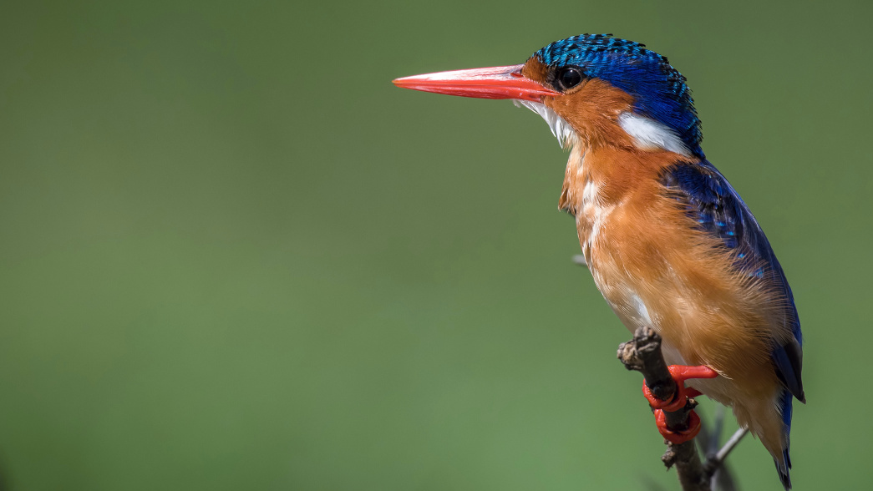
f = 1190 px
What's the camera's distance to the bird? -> ~8.9 in
